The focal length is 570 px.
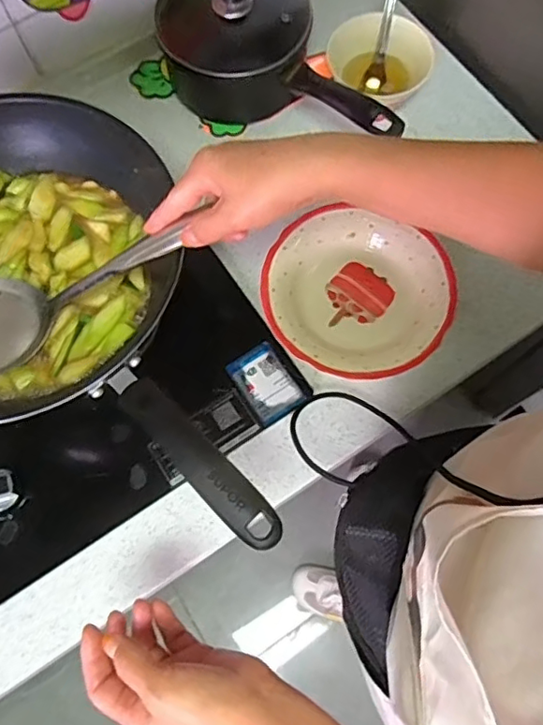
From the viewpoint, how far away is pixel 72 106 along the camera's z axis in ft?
1.825

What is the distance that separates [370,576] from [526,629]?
237 millimetres

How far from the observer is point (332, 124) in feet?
2.414

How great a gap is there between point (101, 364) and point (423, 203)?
324mm

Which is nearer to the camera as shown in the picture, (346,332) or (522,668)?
(522,668)

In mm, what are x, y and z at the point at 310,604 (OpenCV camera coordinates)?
(86, 533, 1244)

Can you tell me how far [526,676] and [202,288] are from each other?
508 millimetres

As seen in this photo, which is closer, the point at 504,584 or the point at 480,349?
the point at 504,584

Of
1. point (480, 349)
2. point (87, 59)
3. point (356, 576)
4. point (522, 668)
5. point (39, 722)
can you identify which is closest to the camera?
point (522, 668)

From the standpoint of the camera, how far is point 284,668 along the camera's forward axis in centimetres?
123.0

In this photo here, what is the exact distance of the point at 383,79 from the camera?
2.343ft

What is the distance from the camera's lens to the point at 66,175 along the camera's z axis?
0.607 m

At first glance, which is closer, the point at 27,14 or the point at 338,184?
the point at 338,184

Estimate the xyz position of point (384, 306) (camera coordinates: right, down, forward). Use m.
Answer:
(0.128, -0.063, 0.641)

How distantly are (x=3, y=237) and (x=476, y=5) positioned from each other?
662 mm

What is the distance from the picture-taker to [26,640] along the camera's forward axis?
55.3cm

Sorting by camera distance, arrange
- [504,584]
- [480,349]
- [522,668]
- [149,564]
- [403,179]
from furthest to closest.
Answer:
[480,349] > [149,564] > [403,179] > [504,584] > [522,668]

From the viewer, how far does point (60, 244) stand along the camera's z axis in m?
0.577

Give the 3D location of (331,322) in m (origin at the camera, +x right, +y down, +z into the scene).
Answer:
(0.068, -0.045, 0.637)

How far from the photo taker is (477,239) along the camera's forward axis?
379 millimetres

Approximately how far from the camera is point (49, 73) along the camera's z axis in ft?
2.343

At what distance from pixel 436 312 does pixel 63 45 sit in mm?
552
